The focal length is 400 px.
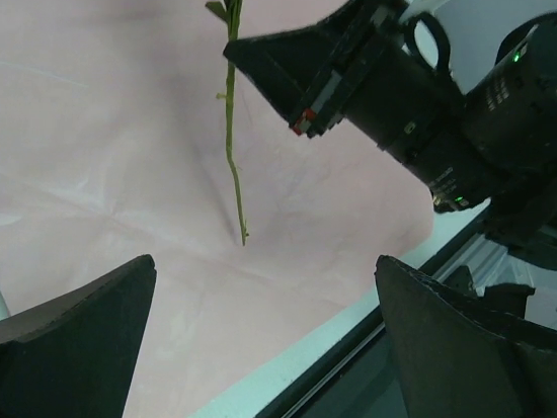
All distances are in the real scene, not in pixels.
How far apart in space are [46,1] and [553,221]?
0.408 meters

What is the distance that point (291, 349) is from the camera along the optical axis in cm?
43.7

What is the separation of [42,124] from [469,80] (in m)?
0.698

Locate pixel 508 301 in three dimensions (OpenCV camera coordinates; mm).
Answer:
(291, 116, 503)

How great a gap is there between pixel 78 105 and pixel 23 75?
44 millimetres

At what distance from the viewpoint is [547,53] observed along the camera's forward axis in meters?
0.183

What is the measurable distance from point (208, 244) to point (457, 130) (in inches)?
9.66

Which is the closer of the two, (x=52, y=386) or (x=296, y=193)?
(x=52, y=386)

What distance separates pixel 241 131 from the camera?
42.6cm

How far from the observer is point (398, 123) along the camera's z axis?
9.85 inches

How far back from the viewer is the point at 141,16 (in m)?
0.371

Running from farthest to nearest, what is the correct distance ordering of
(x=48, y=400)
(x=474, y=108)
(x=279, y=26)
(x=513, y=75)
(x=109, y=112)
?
(x=279, y=26), (x=109, y=112), (x=474, y=108), (x=513, y=75), (x=48, y=400)

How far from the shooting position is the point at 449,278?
24.80 inches

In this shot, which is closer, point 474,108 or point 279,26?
point 474,108

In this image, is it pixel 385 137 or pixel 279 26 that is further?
pixel 279 26

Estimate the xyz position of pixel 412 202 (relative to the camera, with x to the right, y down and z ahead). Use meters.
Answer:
(0.198, -0.009, 0.591)

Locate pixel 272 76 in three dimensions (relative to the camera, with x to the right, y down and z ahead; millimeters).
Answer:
(-4, -95, 287)

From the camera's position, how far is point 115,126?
13.69 inches

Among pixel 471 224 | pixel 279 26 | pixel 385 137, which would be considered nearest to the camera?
pixel 385 137

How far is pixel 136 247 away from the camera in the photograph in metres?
0.347

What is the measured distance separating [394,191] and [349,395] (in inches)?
10.93

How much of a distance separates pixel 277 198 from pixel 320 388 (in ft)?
0.749

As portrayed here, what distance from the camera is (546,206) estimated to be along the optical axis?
229mm
